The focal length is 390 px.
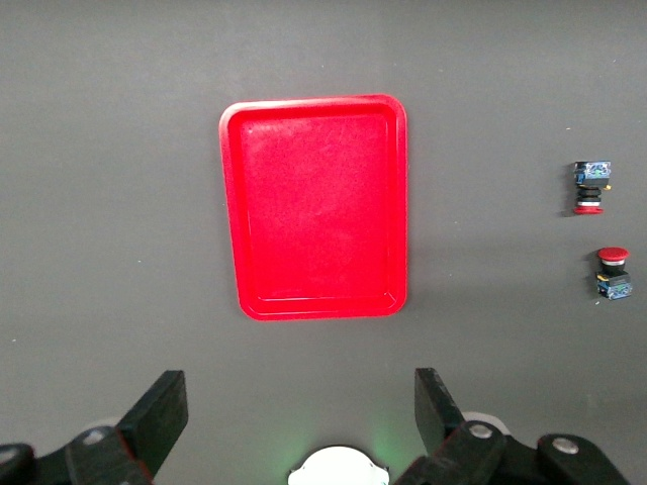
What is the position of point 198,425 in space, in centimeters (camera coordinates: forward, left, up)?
(71.7, 23.6, -33.0)

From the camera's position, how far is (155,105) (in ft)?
1.874

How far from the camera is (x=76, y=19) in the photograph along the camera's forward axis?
1.782 feet

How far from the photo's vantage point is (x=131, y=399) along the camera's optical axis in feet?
2.311

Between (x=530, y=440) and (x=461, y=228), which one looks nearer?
(x=461, y=228)

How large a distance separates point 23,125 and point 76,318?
1.036 feet

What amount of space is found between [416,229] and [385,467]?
46.2 centimetres

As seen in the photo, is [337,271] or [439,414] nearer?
[439,414]

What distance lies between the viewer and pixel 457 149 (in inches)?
22.95

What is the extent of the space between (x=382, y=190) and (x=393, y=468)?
527 mm

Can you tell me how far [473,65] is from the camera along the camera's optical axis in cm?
55.2

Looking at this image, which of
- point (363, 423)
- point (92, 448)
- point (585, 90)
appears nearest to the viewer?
point (92, 448)

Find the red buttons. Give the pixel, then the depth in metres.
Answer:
(588, 186), 0.570 metres

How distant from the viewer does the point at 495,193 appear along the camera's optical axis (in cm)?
60.0

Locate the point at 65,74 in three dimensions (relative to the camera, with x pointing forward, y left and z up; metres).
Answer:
(0.562, 0.378, 0.250)

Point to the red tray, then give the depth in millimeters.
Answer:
(318, 207), 606 millimeters

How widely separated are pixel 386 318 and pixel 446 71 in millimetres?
391

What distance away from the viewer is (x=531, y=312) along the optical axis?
65.1 cm

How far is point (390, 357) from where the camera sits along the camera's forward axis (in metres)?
0.675
